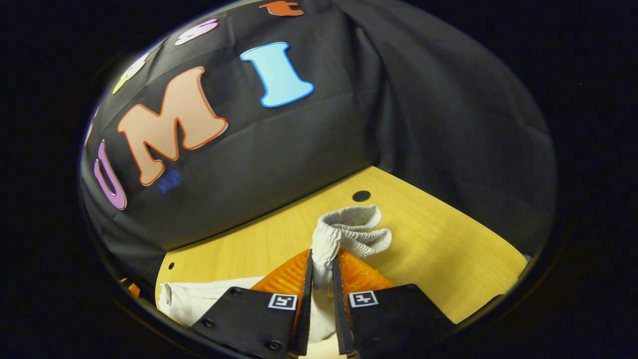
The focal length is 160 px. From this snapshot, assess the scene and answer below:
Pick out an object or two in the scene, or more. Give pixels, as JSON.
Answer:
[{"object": "creased black cloth wall", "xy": [438, 124]}]

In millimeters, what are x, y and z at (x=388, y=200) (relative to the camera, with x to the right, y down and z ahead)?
(197, 57, 431)

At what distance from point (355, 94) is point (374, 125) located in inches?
6.42

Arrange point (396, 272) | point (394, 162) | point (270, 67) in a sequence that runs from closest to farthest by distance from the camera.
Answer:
point (396, 272) < point (270, 67) < point (394, 162)

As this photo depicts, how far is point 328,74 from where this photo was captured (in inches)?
16.89

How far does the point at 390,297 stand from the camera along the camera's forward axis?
55 millimetres

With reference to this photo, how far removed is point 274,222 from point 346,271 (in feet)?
1.401

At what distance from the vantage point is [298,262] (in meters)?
0.114

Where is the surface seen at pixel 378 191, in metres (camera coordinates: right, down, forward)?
(0.185, 0.030, 0.483)

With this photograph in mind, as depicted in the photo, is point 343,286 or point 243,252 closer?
point 343,286

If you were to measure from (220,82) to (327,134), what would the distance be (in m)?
0.395

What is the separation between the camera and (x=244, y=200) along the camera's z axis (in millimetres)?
461

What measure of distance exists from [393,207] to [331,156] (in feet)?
0.900

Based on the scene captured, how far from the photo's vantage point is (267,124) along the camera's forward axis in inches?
16.23

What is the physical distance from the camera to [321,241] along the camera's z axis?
0.425 feet

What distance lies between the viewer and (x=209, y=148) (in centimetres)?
36.8

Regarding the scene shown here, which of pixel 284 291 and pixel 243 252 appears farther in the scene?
pixel 243 252

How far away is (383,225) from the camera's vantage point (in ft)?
1.154
